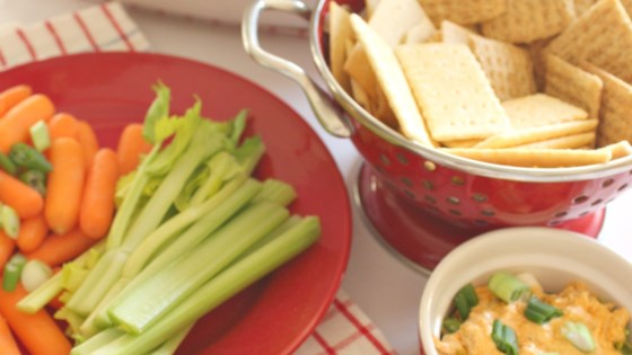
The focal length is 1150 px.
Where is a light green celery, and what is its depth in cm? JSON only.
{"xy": [145, 222], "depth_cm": 54.7}
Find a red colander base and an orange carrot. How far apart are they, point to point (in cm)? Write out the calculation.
Red colander base: pixel (427, 227), depth ≈ 55.5 cm
Orange carrot: pixel (64, 185), depth ≈ 57.2 cm
Difference across the image ≈ 18.0 cm
Depth difference = 57.2 − 55.5 = 1.7 cm
Straight-line distance = √(difference across the image² + depth difference²) = √(18.0² + 1.7²) = 18.1 cm
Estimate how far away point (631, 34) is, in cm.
53.2
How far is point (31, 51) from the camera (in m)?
0.658
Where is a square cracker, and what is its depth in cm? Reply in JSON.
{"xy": [534, 157], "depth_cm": 48.0}
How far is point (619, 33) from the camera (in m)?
0.534
